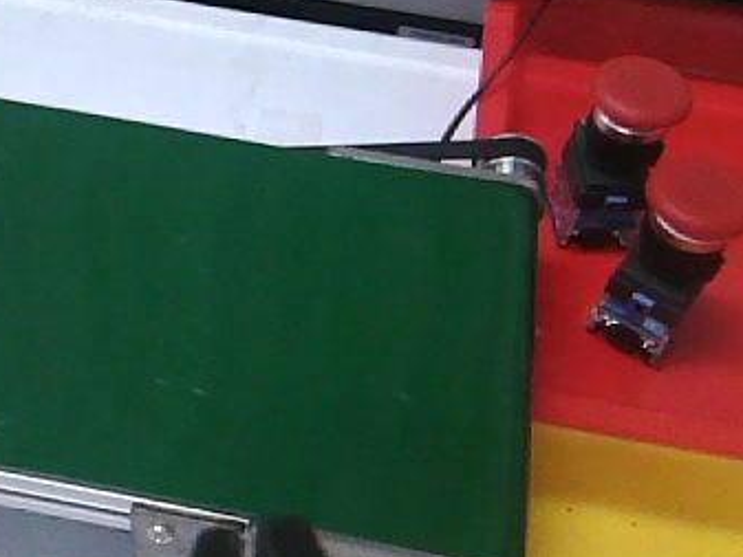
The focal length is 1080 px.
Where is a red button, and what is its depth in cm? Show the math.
Position in the image: (640, 91)
Endpoints: (593, 78), (688, 110)
Size in pixels = sqrt((688 - 593)**2 + (110 - 78)**2) = 100 px
Actual size ~ 3.6 cm
Depth = focal length * actual size / size in pixels = 1080 * 3.6 / 100 = 38.9 cm
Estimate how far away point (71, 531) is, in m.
0.37
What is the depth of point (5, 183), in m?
0.38
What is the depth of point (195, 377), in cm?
33.1
